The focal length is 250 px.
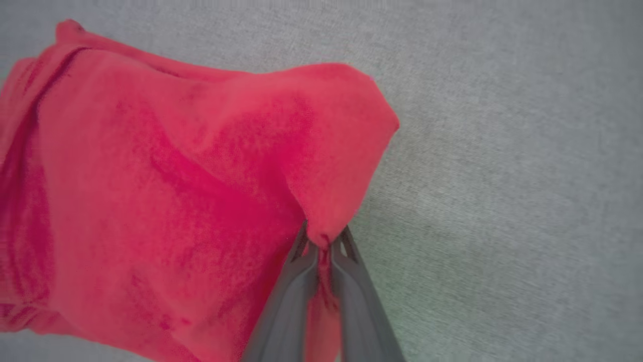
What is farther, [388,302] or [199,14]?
[199,14]

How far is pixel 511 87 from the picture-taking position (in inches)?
5.94

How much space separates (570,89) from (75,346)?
348 mm

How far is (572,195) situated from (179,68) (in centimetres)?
24.7

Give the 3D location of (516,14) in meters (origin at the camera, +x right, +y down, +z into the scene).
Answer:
(0.139, -0.118, 0.167)

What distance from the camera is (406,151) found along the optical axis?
143mm

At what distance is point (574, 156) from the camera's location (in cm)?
14.1

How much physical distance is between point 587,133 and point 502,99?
0.186 feet

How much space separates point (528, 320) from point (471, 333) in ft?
0.102

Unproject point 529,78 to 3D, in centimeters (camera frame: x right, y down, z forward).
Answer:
(13.4, -6.6, 15.3)

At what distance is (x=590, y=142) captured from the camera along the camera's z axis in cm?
14.3

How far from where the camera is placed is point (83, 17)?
0.180 metres

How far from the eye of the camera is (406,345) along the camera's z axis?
5.01 inches

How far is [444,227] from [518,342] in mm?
70

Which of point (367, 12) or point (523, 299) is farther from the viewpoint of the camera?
point (367, 12)

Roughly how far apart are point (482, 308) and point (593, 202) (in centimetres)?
9.1

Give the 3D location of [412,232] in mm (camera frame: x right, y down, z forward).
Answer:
(50, 28, 135)

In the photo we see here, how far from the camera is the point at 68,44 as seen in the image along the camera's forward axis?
0.154 m

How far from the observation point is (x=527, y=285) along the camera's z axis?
12.8 centimetres

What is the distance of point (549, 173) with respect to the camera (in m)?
0.139
